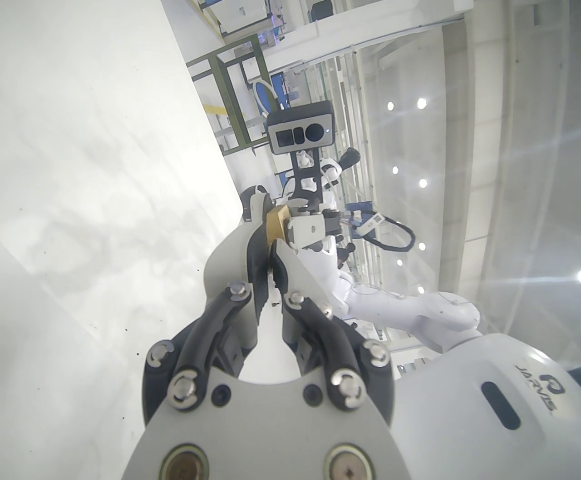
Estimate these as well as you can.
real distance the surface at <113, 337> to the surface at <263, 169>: 475 cm
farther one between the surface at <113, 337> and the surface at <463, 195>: the surface at <463, 195>
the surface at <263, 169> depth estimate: 465 cm
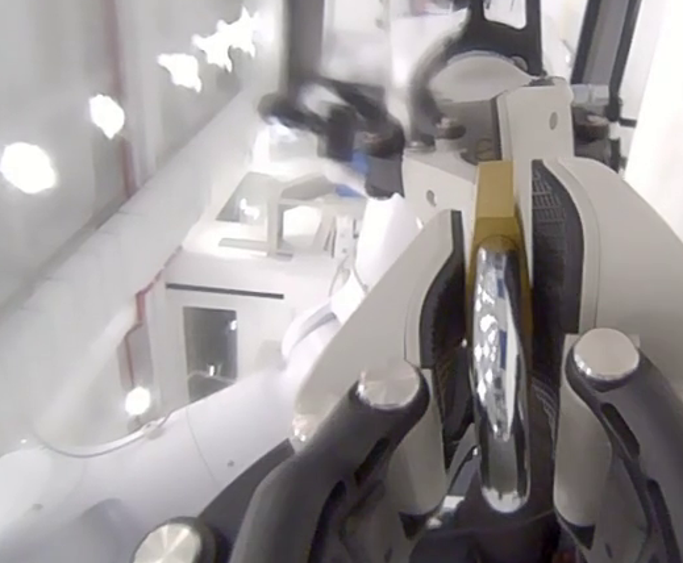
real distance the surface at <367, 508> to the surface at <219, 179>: 621 cm
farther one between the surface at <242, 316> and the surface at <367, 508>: the surface at <242, 316>
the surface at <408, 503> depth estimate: 9 cm
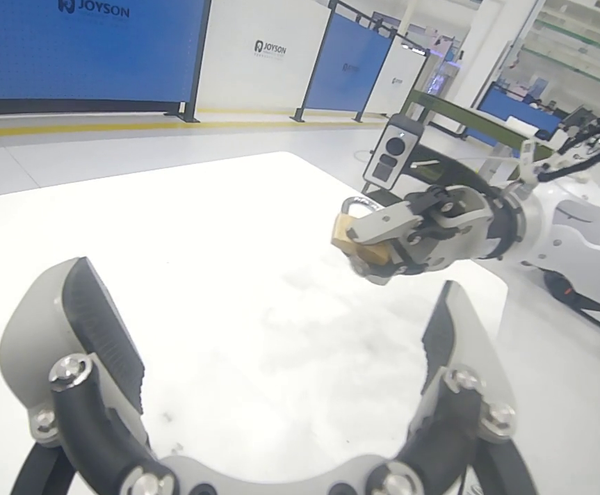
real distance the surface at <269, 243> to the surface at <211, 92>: 249 cm
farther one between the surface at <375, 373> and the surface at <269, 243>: the surface at <269, 243>
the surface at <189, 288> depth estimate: 37 cm
